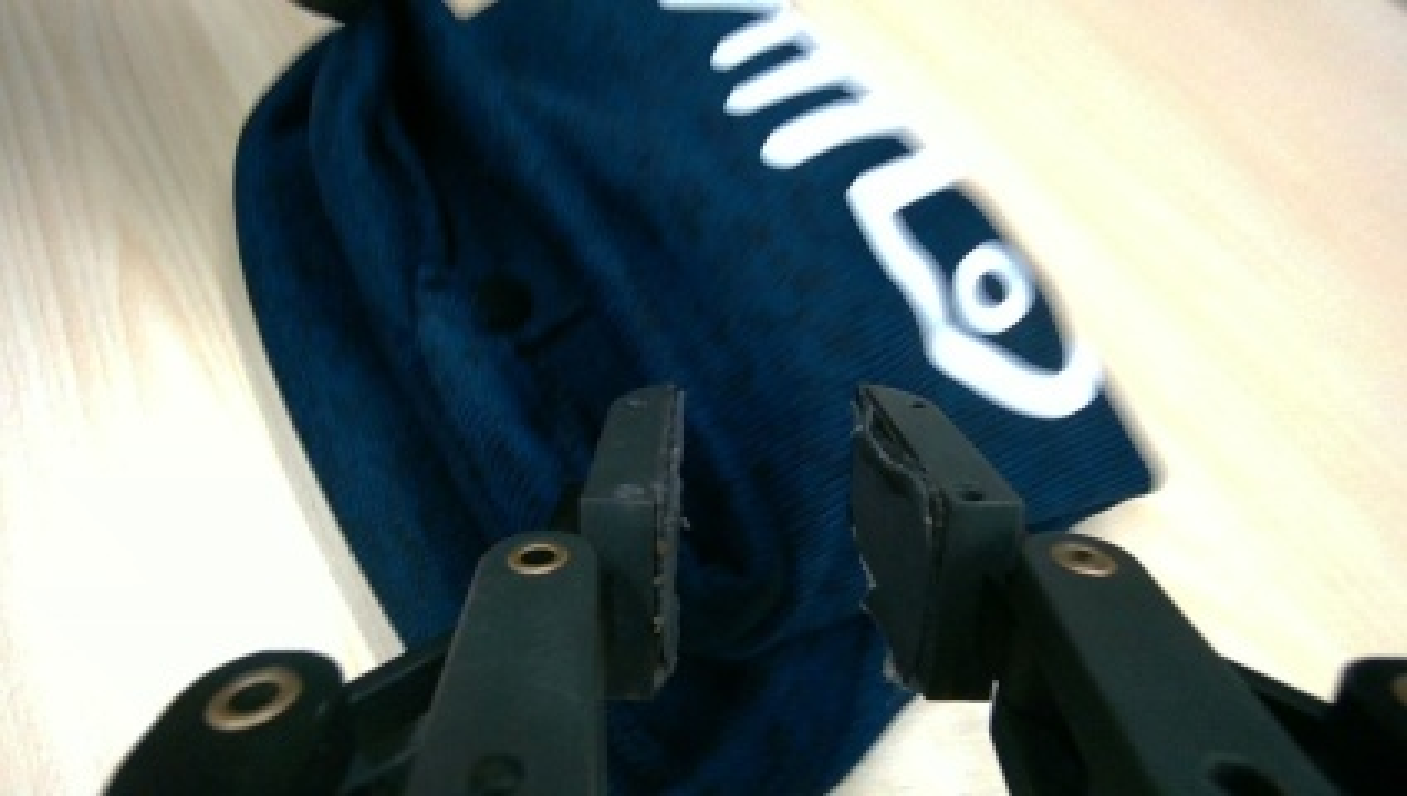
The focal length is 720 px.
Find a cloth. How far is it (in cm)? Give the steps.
Position in the image: (589, 200)
Endpoints: (380, 594), (891, 116)
Size in the image = sqrt((891 - 380)^2 + (594 - 116)^2) = 700 px
Real size: about 15.0 cm
Depth = focal length * real size / size in the image = 720 * 15.0 / 700 = 15.4 cm
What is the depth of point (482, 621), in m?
0.060
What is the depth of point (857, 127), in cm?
16.4
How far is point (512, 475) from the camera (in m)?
0.124
